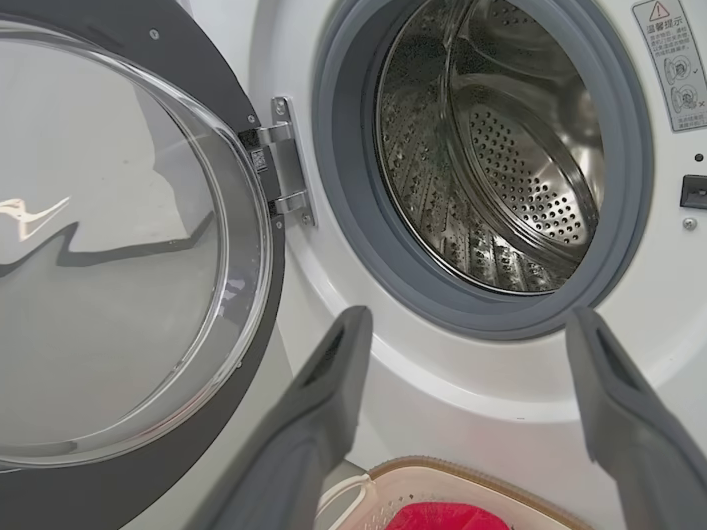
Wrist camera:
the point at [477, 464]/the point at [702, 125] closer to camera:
the point at [702, 125]
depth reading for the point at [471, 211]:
75.4 centimetres
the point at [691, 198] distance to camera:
27.4 centimetres
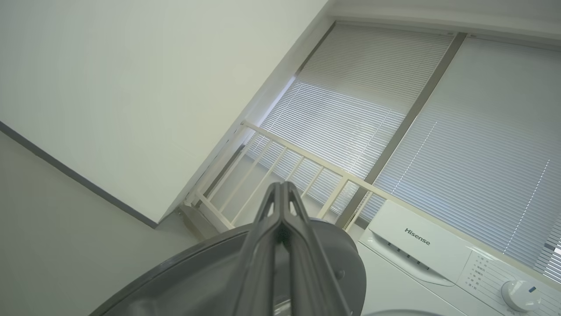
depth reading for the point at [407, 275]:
44.3 centimetres
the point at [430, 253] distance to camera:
43.7 centimetres
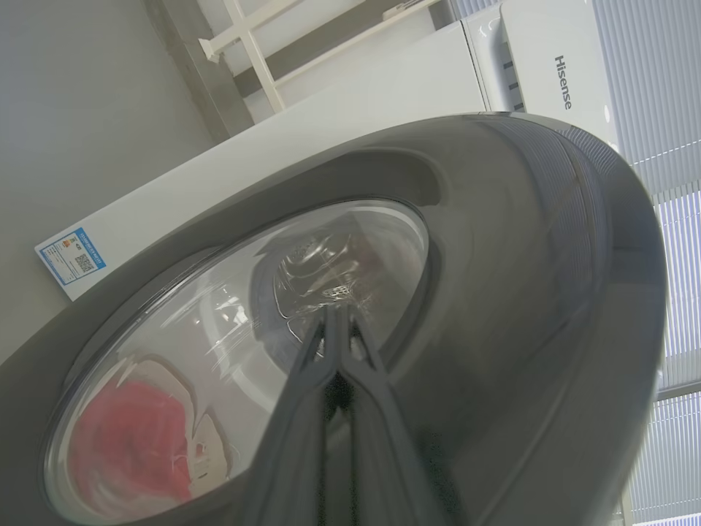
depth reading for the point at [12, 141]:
55.1 centimetres
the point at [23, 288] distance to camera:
52.1 centimetres
